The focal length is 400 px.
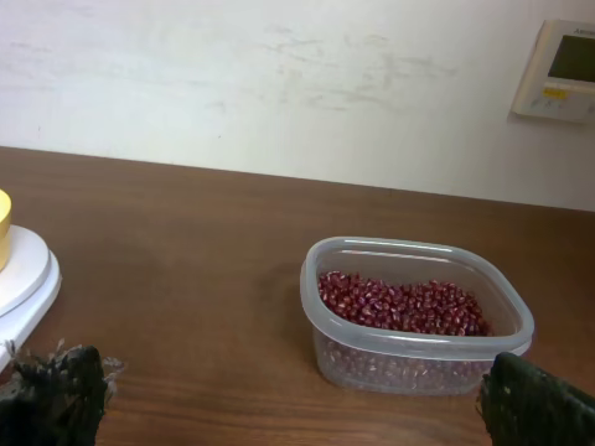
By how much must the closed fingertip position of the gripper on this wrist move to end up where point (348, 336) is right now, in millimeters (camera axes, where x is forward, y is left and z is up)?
(153, -32, -35)

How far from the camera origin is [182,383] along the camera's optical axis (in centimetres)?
28.5

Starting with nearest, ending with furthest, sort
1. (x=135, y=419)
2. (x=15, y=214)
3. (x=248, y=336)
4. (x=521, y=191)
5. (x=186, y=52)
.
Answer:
1. (x=135, y=419)
2. (x=248, y=336)
3. (x=15, y=214)
4. (x=186, y=52)
5. (x=521, y=191)

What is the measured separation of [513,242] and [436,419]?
1.098 ft

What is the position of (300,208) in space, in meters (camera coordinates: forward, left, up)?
(0.541, -0.004, 0.019)

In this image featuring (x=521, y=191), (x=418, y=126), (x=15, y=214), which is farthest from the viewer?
(x=521, y=191)

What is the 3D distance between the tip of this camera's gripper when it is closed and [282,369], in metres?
0.23

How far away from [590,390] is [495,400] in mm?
317

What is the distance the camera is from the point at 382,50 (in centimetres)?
53.7

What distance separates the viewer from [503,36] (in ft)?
1.74

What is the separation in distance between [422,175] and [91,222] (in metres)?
0.47

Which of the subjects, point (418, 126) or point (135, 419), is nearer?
point (135, 419)

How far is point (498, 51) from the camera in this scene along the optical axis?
0.54m

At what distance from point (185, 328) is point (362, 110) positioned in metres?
0.40

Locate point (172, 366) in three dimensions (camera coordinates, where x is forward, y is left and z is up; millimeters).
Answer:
(296, 92, -106)

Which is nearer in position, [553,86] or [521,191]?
[553,86]

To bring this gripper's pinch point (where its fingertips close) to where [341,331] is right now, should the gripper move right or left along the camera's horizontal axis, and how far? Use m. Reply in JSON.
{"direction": "right", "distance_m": 0.027}

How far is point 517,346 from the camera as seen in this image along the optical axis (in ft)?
0.84

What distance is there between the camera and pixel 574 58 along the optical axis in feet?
1.79

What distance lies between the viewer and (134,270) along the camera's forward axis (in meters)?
0.39

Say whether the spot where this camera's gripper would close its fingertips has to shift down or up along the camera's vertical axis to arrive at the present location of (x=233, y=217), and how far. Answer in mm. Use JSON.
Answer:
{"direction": "up", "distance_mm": 42}

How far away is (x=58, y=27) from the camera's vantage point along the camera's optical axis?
20.45 inches

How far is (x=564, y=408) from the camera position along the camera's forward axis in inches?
2.70

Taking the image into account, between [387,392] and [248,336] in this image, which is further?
[248,336]

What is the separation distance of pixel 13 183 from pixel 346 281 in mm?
447

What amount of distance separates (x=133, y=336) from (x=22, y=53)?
1.481 feet

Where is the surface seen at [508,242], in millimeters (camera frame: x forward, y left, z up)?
(533, -282, -26)
